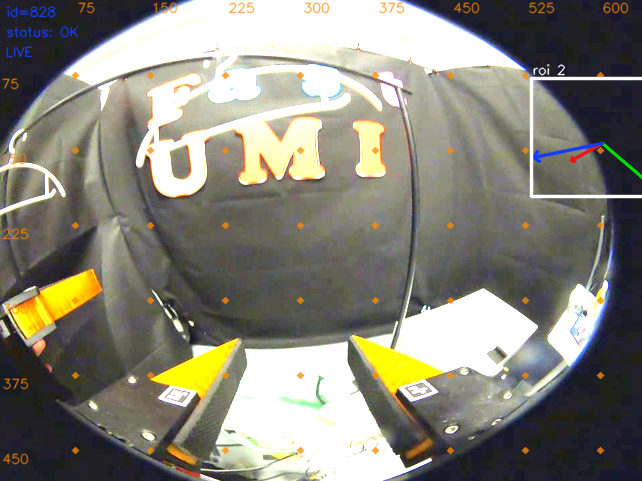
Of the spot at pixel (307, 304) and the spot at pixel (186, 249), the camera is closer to the spot at pixel (186, 249).
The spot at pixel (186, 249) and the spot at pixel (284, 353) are 0.80 m apart.
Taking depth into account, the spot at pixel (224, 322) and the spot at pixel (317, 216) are 0.78 m apart.
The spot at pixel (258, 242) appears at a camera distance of 0.88 m.
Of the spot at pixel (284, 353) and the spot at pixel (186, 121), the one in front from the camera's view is the spot at pixel (186, 121).
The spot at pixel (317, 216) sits 0.90 m from the camera.
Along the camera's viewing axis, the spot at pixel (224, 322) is 0.97 m out.
